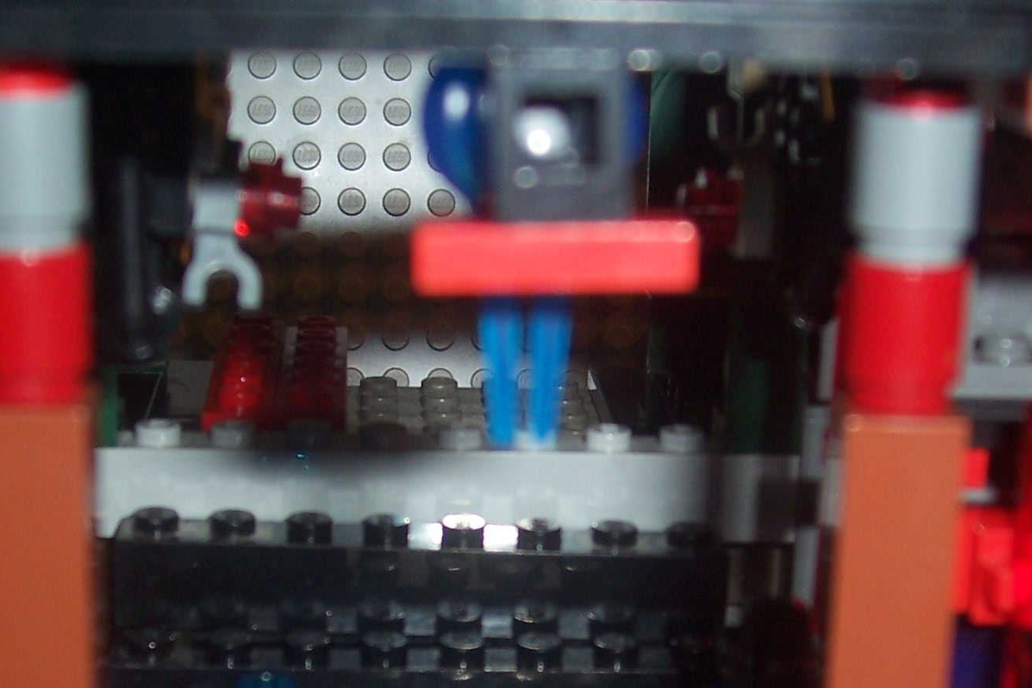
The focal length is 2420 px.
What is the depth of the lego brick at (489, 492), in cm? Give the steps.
Opposite edges: (94, 488), (797, 497)
Physical size ≈ 7.6 cm
Size in pixels = sqrt((797 - 94)^2 + (497 - 488)^2) = 703 px
Distance from the camera = focal length * physical size / size in pixels = 2420 * 7.6 / 703 = 26.2 cm
